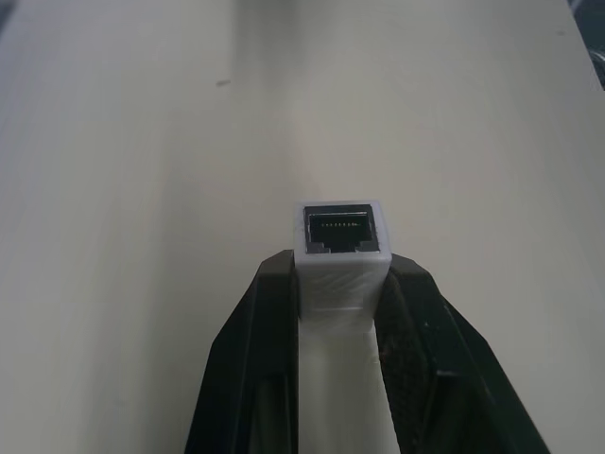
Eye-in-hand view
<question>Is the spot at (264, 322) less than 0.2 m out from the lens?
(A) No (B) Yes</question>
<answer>(B) Yes</answer>
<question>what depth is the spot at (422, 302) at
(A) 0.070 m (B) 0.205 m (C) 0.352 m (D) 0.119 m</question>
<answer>(A) 0.070 m</answer>
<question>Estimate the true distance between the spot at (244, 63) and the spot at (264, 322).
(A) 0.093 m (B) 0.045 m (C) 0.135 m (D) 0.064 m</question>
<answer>(C) 0.135 m</answer>
